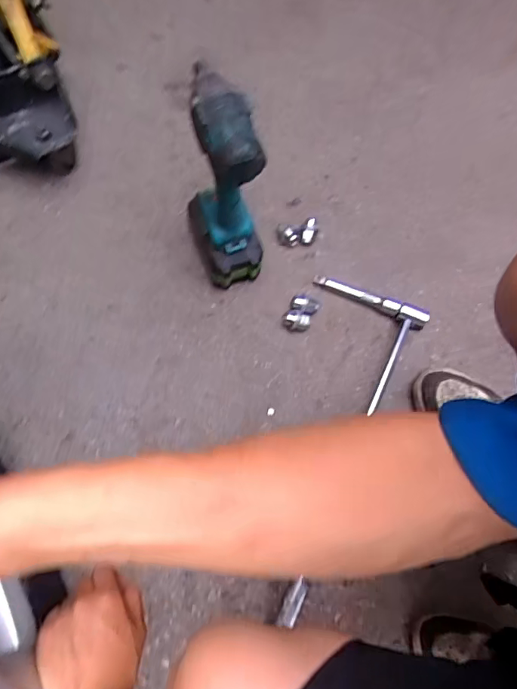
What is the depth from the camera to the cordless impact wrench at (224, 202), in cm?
63.5
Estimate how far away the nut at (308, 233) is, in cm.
74.4
